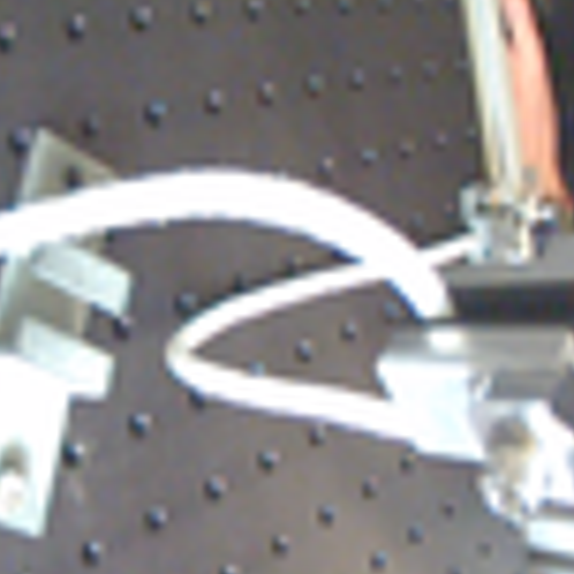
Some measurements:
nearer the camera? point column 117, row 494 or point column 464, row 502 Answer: point column 117, row 494
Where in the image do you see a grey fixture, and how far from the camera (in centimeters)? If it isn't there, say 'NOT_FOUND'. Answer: column 41, row 336, 20.6 cm
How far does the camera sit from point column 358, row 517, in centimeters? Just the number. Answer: 32.2
